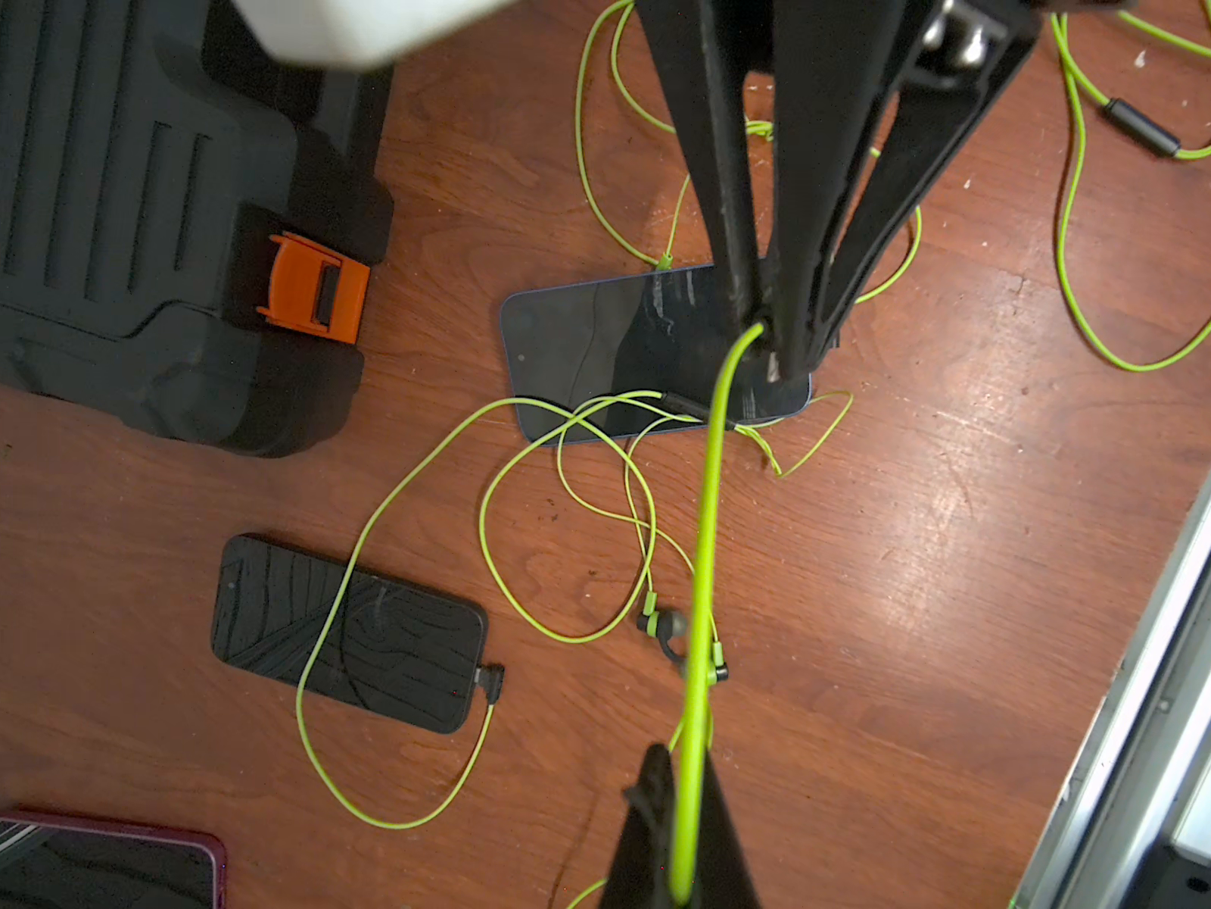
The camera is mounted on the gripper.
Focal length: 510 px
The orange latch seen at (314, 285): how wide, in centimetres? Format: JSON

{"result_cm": 4.1}

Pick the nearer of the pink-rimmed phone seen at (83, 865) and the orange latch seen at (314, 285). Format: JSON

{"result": "orange latch"}

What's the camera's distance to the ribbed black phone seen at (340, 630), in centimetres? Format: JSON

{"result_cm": 28.4}

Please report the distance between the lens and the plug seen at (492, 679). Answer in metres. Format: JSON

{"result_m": 0.279}

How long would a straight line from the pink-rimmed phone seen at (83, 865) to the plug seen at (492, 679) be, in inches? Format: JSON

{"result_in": 11.2}

